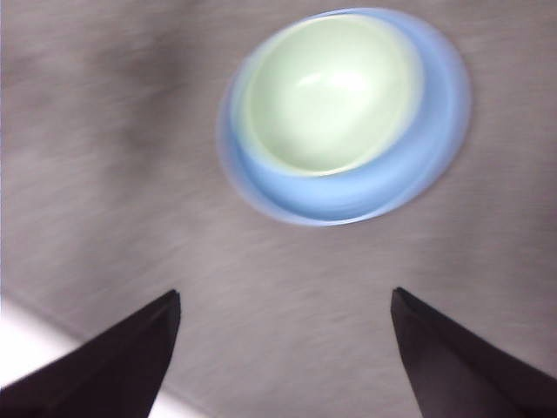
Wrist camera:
Determine the left-right offset of the plate at (x=348, y=196) from the fingertips.
Answer: Around 5.4 cm right.
whats the distance to the bowl at (x=330, y=91) from the gripper fingers
Answer: About 28.7 cm from the bowl at (x=330, y=91).
How far in front of the tool tip does the plate at (x=348, y=196) sit along the tool axis, ignoring sideways offset?
Answer: Approx. 21.6 cm.
